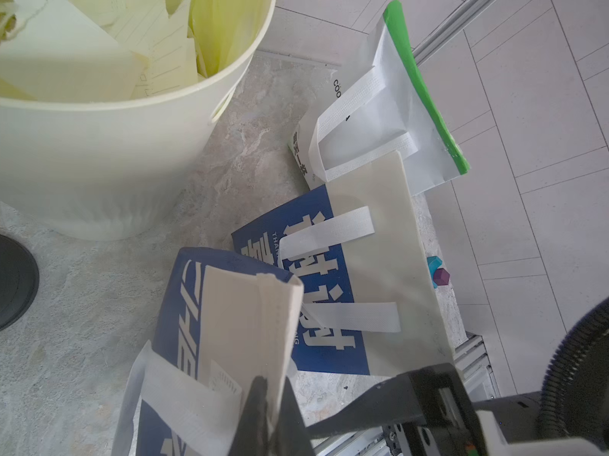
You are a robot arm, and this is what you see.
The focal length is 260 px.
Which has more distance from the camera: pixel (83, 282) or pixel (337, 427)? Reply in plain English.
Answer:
In this photo, of pixel (337, 427) and pixel (83, 282), the more distant one is pixel (83, 282).
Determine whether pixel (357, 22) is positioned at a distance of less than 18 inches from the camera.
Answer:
nope
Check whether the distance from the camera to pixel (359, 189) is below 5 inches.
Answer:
nope
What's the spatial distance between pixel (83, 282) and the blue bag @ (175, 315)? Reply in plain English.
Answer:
A string stretched from pixel (83, 282) to the blue bag @ (175, 315) would measure 9.6 inches.
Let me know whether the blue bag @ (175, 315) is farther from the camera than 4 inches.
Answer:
yep
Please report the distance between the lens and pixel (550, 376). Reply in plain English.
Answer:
From where the picture was taken, pixel (550, 376) is about 6.0 inches away.
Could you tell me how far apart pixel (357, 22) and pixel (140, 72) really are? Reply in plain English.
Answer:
The distance separating pixel (357, 22) and pixel (140, 72) is roughly 22.3 inches.
